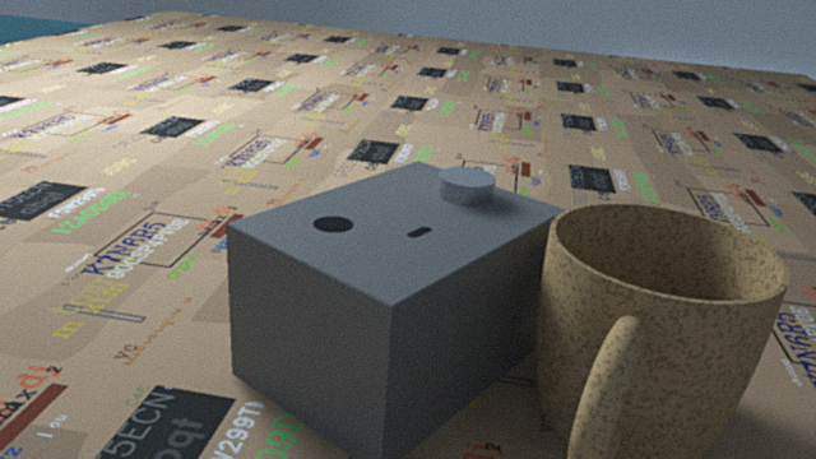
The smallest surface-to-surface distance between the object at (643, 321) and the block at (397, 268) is 0.6 cm.
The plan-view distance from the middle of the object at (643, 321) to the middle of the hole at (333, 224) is 11.2 cm.
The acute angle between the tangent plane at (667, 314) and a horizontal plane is 90°.
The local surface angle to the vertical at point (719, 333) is 1°.
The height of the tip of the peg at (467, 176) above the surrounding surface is 0.8 cm.
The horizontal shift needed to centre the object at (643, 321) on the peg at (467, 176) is 7.9 cm.
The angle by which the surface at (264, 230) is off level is 0°.
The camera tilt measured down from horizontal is 24°.
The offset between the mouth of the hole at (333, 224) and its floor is 0.6 cm.
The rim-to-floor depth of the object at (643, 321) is 6.4 cm.
